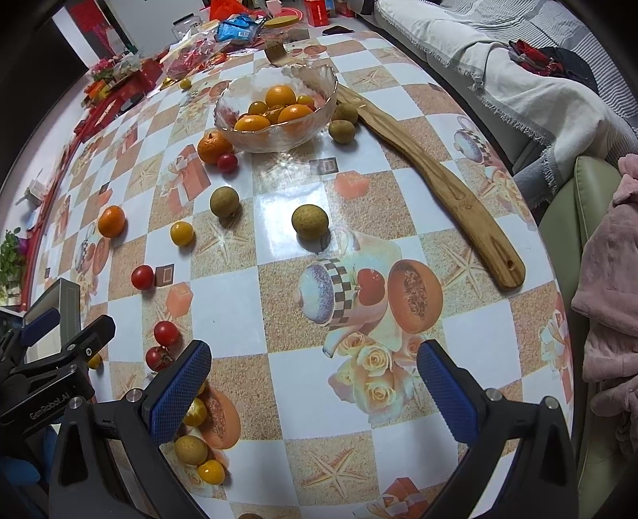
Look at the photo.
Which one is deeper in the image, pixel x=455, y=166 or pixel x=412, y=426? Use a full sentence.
In this photo, of pixel x=412, y=426 and pixel x=455, y=166, the more distant one is pixel x=455, y=166.
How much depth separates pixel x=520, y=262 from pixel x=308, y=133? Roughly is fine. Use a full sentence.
Relative to the camera, pixel x=308, y=133 is deeper than pixel x=520, y=262 by 5 cm.
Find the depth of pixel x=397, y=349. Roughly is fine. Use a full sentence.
The camera sees pixel x=397, y=349 at a depth of 15 cm.
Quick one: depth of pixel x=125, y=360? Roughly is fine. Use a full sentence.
The distance from the camera to pixel x=125, y=360 is 18 cm.
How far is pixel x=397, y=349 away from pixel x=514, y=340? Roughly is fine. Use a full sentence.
A straight line from pixel x=397, y=349 to pixel x=514, y=340 would be 10 cm long.
